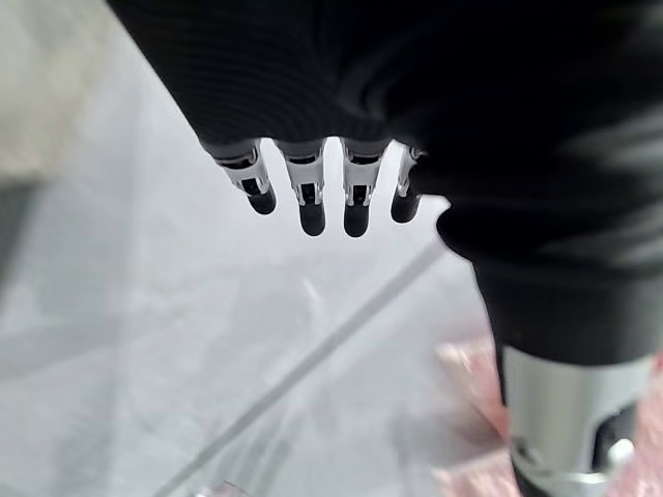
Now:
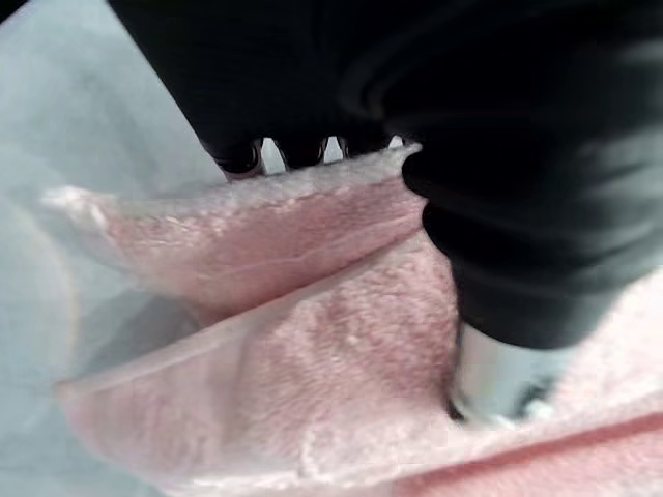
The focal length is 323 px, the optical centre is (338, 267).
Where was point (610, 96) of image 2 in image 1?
on the gripper
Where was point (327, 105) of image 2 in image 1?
on the gripper
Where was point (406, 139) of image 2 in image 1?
on the gripper
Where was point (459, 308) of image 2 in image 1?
on the gripper
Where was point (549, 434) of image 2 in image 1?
out of view
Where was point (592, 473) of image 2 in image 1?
out of view
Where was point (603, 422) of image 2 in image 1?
out of view
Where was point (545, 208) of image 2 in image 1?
on the gripper
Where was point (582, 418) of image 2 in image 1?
out of view
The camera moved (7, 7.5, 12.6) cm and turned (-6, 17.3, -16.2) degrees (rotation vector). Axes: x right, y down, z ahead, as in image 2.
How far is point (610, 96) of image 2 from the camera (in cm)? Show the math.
Match in image 1: it moves with the camera, so can't triangulate
Depth by eye ≈ 4.0 cm
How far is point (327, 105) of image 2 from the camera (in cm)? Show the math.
Match in image 1: it moves with the camera, so can't triangulate
Depth by eye ≈ 7.3 cm
